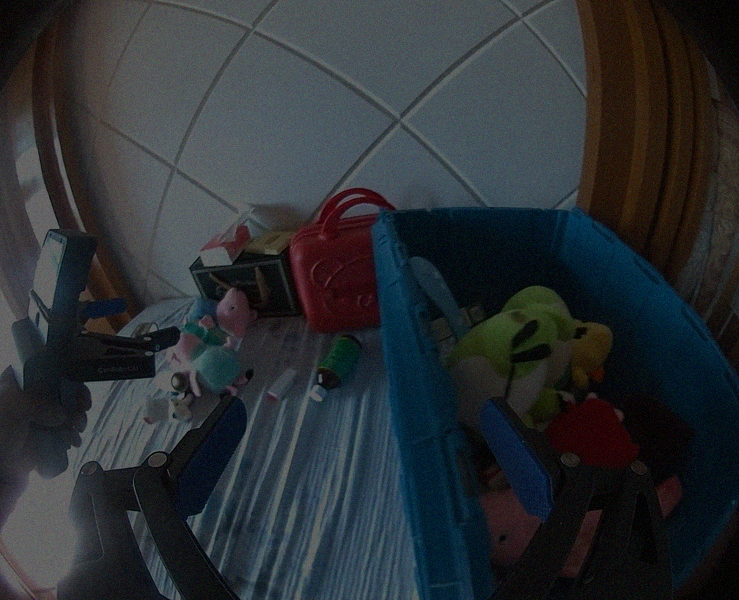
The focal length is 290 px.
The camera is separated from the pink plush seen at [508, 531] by 17.3 cm.
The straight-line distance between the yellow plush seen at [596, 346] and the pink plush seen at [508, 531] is 31.7 cm.
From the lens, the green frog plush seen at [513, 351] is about 19.6 cm away.
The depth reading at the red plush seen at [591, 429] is 17.9 cm.
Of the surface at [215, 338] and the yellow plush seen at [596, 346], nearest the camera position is the yellow plush seen at [596, 346].
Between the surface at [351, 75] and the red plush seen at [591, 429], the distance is 70.1 cm.
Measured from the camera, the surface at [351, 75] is 44.2 cm away.
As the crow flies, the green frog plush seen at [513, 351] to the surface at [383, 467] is 32.2 cm.
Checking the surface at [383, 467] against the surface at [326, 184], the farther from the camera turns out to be the surface at [326, 184].
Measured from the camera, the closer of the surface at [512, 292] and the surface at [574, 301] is the surface at [574, 301].
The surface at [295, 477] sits 41.0 cm from the camera.
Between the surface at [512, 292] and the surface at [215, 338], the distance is 66.3 cm.
